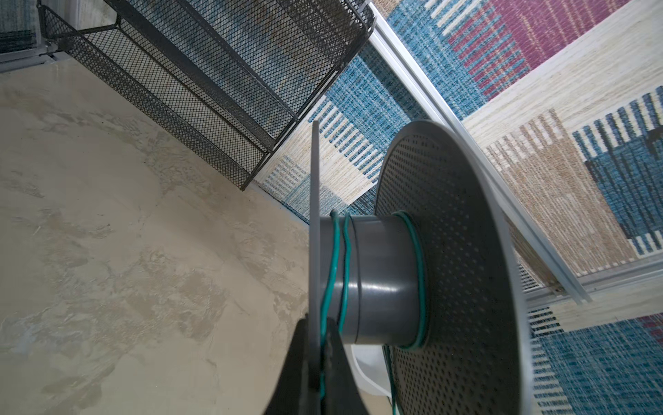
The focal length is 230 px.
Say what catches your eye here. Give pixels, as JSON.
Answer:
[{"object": "teal cable", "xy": [335, 251]}, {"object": "hub", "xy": [380, 277]}]

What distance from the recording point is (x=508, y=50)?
35.1 cm

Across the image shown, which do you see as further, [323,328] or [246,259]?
[246,259]

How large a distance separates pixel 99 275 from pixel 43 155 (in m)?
0.177

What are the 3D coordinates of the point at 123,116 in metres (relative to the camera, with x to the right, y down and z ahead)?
(-0.353, -0.143, 0.422)

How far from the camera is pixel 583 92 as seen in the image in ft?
1.197

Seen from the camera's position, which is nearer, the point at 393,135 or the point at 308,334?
the point at 308,334

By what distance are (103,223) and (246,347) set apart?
265mm

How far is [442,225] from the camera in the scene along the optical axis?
0.322ft

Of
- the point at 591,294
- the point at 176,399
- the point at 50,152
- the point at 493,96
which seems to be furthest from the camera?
the point at 591,294

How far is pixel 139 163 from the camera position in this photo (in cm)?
39.8

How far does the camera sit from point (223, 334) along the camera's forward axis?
0.351m

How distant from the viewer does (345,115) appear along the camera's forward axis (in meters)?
0.461

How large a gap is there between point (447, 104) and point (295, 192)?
0.364m

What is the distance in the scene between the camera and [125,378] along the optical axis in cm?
26.4

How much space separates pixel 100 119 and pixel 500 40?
648 mm

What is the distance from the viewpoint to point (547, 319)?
62.5 cm

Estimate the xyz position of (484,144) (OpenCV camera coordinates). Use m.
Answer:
(0.319, -0.101, 0.444)
